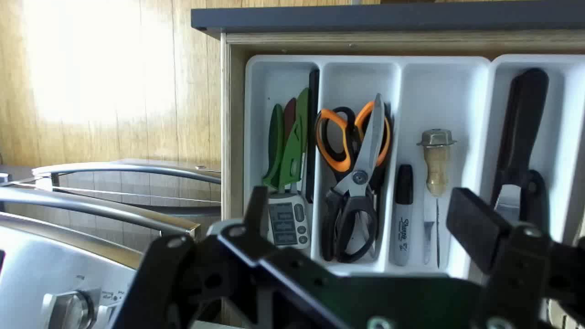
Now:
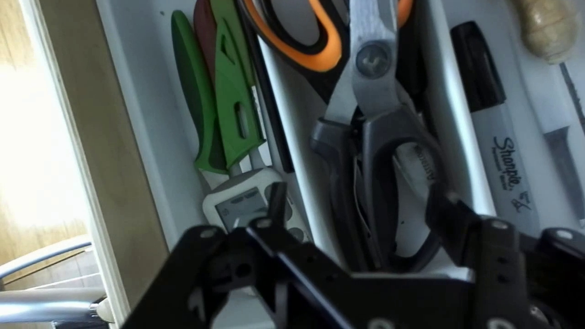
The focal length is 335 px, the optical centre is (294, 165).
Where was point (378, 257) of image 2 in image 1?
[336, 251]
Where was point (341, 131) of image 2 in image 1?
[338, 197]
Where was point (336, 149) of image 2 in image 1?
[334, 204]
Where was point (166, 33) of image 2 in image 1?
[268, 110]
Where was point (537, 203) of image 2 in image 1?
[410, 249]
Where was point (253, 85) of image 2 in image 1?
[304, 152]
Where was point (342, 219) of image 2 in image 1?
[326, 231]
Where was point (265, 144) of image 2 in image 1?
[300, 181]
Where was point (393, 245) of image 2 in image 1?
[345, 247]
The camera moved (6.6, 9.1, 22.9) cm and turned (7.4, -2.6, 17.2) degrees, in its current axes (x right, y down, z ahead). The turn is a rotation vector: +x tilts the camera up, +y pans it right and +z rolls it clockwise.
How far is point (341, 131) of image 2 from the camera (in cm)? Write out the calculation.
In image 1: (338, 197)
Lens distortion: small
Corrected for the turn = (338, 197) rotated by (-7.4, 2.6, -17.2) degrees = (369, 224)
Shift in y = 224 - 131 = 93 px
Pixels from centre = 224 - 165 = 59 px
Depth = (focal length · move down - pixels from centre · move ahead) / shift = (335 · 9.1 - 59 · 22.9) / 93 = (3048.5 - 1351.1) / 93 = 1697.4 / 93 = 18.3 cm
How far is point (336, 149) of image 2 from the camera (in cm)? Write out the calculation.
In image 1: (334, 204)
Lens distortion: small
Corrected for the turn = (334, 204) rotated by (-7.4, 2.6, -17.2) degrees = (367, 232)
Shift in y = 232 - 149 = 83 px
Pixels from centre = 232 - 165 = 67 px
Depth = (focal length · move down - pixels from centre · move ahead) / shift = (335 · 9.1 - 67 · 22.9) / 83 = (3048.5 - 1534.3) / 83 = 1514.2 / 83 = 18.2 cm
